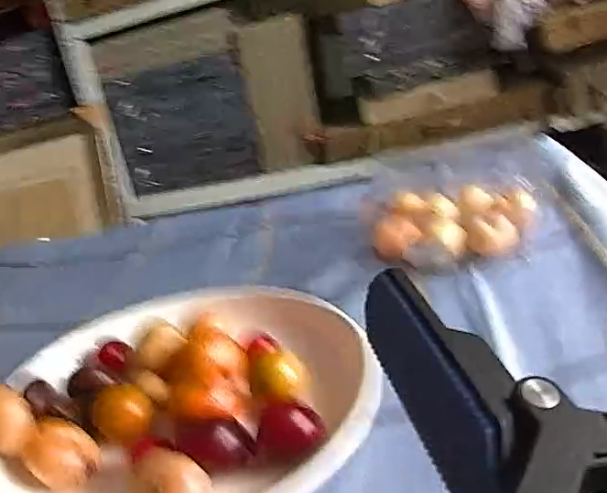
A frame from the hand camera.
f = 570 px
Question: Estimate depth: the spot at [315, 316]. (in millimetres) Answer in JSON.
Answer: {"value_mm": 411}

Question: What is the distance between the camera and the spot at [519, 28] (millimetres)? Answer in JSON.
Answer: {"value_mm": 1167}

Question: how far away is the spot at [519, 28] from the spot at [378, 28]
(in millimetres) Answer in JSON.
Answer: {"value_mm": 355}

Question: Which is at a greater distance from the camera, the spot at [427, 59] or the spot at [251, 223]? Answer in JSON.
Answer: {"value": "spot at [427, 59]"}

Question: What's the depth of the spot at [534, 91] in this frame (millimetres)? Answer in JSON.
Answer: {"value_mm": 1315}

